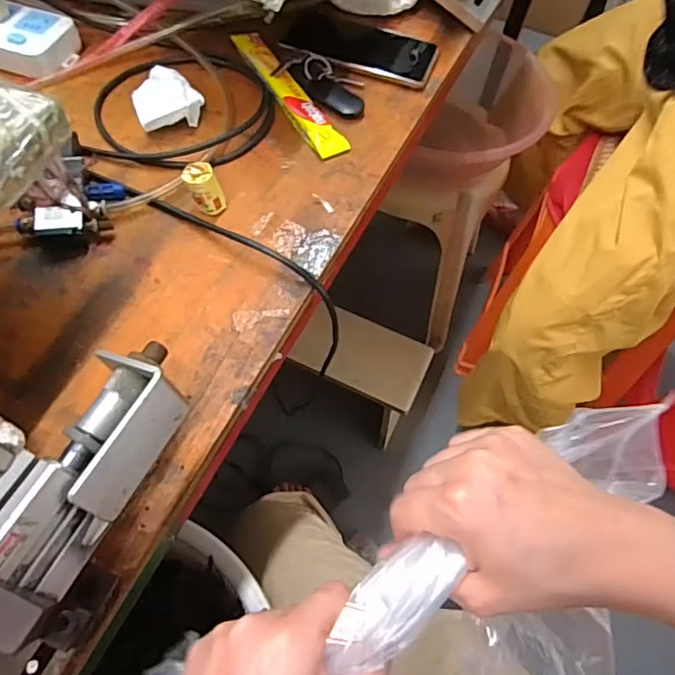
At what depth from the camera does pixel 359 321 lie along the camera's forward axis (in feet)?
3.282

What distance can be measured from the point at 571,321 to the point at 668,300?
118mm

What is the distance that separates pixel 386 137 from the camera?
1.690 ft

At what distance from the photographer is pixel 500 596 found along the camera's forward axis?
0.784 ft

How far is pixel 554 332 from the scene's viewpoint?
705 mm

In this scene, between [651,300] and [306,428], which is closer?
[651,300]

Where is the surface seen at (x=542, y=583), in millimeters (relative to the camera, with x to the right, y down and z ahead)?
(89, 108, 229)

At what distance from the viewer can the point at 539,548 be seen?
0.752 ft

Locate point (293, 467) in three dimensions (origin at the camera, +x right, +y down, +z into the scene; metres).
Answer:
(-0.090, 0.265, 1.072)

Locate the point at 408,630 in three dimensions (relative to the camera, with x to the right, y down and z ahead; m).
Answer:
(0.032, 0.131, 0.235)

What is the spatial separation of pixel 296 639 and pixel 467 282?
1.191 metres

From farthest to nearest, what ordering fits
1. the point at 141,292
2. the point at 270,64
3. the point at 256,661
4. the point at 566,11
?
the point at 566,11 → the point at 270,64 → the point at 141,292 → the point at 256,661

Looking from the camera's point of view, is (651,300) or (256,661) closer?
(256,661)

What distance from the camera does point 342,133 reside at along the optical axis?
50.8cm

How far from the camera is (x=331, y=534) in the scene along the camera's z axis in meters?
0.542

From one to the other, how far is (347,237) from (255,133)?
5.80 inches

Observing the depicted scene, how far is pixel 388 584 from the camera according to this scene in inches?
9.48

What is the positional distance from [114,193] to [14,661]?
0.334 m

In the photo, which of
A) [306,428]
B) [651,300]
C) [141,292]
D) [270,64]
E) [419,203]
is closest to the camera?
[141,292]

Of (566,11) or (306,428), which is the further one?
(566,11)

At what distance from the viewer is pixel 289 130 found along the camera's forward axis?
19.98 inches

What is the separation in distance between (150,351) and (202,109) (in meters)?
0.308

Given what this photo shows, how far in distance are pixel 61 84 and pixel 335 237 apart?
32.4 centimetres
